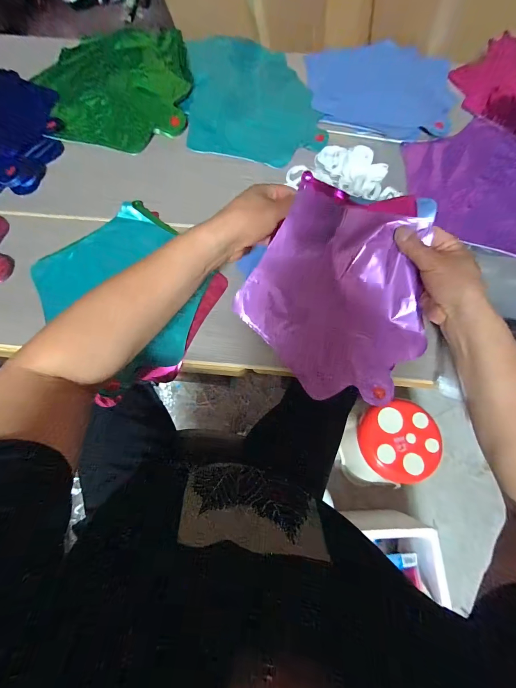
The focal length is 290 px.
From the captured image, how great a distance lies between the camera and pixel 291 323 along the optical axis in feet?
1.218

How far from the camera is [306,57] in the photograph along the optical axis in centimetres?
55.5

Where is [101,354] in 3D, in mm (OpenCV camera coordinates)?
(-141, 9, 264)

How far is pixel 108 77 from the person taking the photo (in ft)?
1.729

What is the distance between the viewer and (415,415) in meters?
0.854

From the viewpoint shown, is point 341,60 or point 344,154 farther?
point 341,60

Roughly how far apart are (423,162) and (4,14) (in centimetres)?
116.8

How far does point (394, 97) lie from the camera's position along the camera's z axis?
0.500 m

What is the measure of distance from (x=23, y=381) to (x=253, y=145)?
0.467 m

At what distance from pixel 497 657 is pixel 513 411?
19.1 centimetres

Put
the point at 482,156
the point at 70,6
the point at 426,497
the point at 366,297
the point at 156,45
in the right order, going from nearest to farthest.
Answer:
1. the point at 366,297
2. the point at 482,156
3. the point at 156,45
4. the point at 70,6
5. the point at 426,497

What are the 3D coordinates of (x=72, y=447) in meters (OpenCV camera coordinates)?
(-0.170, 0.095, 0.267)

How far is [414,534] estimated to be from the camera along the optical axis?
0.806 m

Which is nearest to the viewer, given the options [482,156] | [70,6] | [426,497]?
[482,156]

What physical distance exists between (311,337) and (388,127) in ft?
1.257

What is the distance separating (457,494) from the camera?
96.4 centimetres

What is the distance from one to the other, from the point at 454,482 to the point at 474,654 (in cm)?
93.4

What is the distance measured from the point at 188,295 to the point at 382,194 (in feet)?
1.071

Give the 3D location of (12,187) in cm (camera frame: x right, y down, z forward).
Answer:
(-37.3, -23.7, 44.4)

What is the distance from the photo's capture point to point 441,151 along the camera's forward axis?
47.8 centimetres

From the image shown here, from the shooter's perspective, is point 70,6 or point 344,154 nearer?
point 344,154

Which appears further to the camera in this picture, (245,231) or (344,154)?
(344,154)

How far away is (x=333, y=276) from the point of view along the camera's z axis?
363mm
